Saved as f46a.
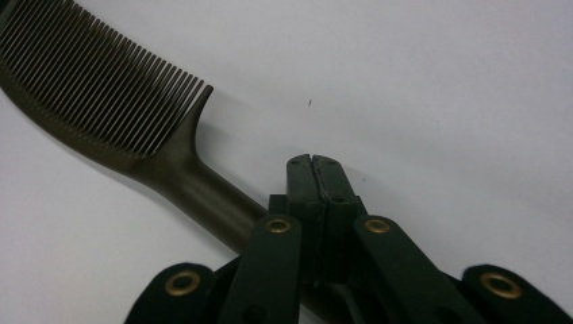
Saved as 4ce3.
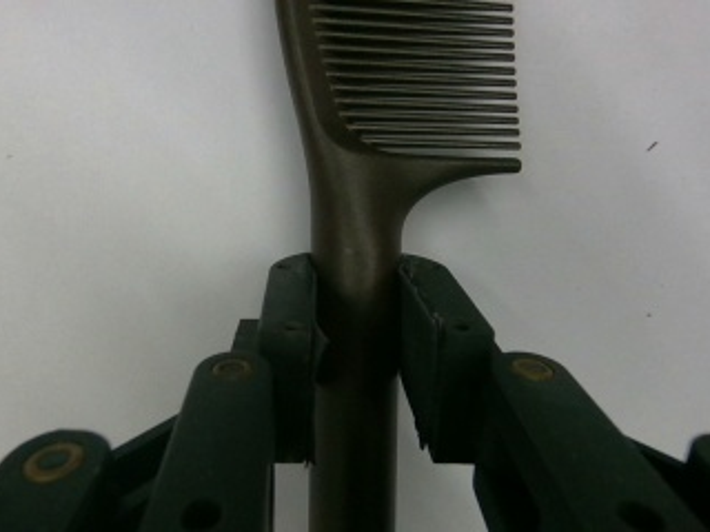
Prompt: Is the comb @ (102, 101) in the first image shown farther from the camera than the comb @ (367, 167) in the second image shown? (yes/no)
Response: yes

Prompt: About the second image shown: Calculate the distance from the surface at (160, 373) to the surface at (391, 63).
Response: 8.3 cm

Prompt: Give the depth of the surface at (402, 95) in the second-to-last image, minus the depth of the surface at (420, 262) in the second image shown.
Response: 4.9 cm

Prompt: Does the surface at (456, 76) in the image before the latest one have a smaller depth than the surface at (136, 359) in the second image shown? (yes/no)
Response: no

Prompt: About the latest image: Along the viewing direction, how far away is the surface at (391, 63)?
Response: 8.3 cm

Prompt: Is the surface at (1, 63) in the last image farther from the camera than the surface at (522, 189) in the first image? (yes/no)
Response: no

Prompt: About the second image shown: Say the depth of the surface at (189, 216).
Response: 10.7 cm

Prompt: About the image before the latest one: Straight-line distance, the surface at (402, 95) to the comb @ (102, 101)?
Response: 12.8 cm

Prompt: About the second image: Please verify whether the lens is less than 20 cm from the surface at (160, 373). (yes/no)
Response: yes

